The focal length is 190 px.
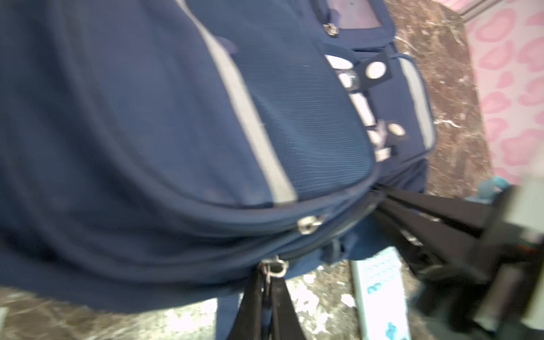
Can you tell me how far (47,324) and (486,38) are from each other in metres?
0.979

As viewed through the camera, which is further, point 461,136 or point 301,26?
point 461,136

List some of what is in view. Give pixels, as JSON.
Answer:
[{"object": "puller", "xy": [308, 225]}]

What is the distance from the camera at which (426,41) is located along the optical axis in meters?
0.426

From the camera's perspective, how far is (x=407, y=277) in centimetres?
30.3

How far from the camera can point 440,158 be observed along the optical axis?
389 mm

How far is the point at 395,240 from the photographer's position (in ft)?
0.519

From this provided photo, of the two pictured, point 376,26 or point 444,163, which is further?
point 444,163

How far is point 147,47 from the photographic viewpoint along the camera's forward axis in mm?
86

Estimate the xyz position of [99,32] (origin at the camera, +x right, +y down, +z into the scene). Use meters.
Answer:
(-0.069, -0.054, 0.079)

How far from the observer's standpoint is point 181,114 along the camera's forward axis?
82 millimetres

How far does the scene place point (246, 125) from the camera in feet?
0.290

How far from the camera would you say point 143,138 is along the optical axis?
7.5 cm

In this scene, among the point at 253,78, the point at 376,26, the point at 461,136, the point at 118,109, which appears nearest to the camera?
the point at 118,109

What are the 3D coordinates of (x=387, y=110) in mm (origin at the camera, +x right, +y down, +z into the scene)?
(120, -54, 186)

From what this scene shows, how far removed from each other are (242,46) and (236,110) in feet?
0.169

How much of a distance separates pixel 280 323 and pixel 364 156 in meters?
0.107

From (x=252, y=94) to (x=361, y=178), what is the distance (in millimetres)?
83
